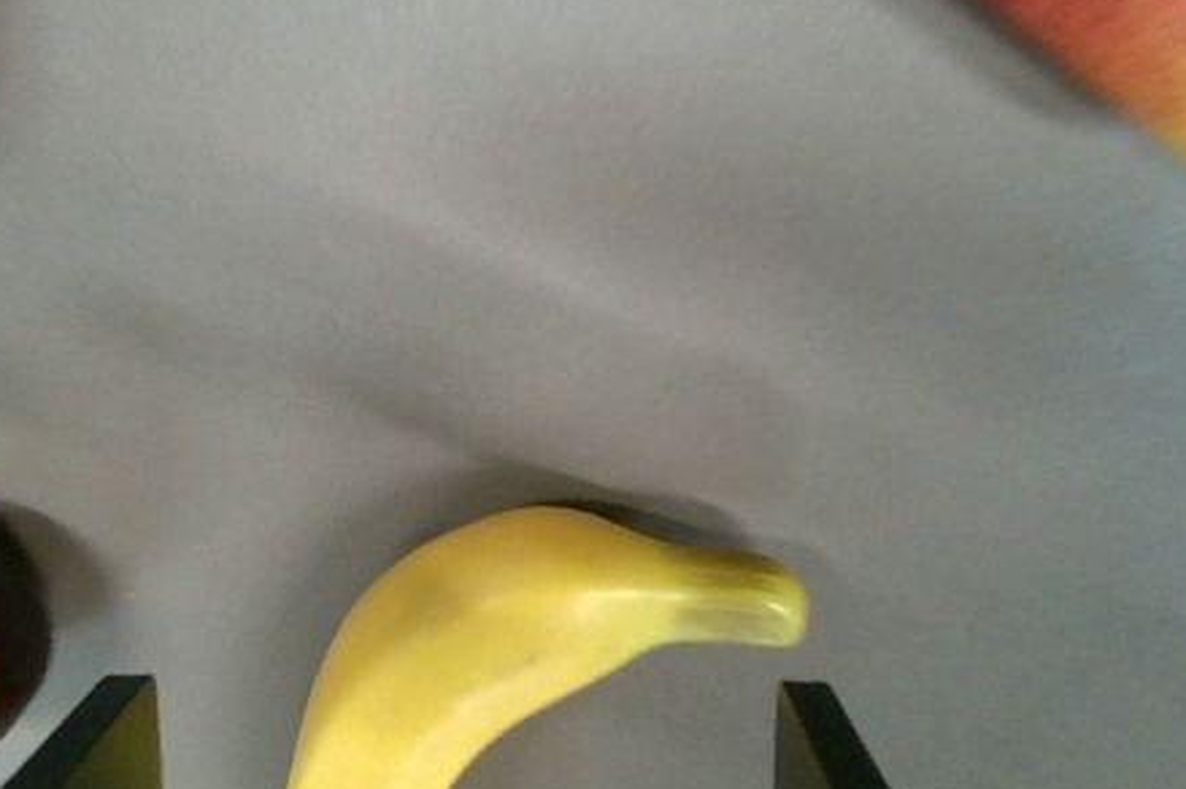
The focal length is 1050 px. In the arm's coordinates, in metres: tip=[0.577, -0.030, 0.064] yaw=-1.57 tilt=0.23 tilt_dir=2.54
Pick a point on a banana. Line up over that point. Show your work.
Banana: at (520, 606)
Spot straight below the gripper: (502, 620)
Gap right in the picture ≈ 0.004 m
Gap up in the picture ≈ 0.002 m
Picture right, in the arm's axes = (cos(yaw), sin(yaw)) = (cos(-1.57), sin(-1.57)) = (0.001, -1.000)
Picture up, in the arm's axes = (-sin(yaw), cos(yaw)) = (1.000, 0.001)
Move = gap right × picture right + gap up × picture up = 0.004 × (0.001, -1.000) + 0.002 × (1.000, 0.001) = (0.002, -0.004) m
New position = tip + move = (0.577, -0.030) + (0.002, -0.004) = (0.579, -0.034) m
Distance to move = √(0.002² + (-0.004)²) = 0.004 m
Lined up before moving (within 0.02 m)? 0.004 < 0.02, so yes
